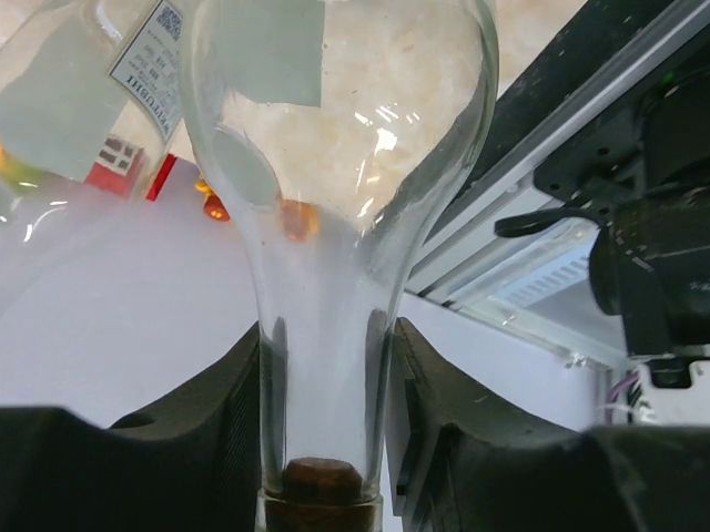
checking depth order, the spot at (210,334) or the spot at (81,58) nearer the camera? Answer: spot at (81,58)
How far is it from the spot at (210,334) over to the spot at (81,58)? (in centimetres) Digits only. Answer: 25.8
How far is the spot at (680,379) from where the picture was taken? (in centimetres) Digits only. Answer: 17.4
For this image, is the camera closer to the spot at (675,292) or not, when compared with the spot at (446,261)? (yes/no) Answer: yes
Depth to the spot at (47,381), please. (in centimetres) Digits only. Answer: 35.7
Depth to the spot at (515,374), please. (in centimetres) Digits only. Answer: 52.0
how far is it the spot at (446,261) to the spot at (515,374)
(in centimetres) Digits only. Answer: 16.6
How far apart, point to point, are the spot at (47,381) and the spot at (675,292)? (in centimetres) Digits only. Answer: 40.5
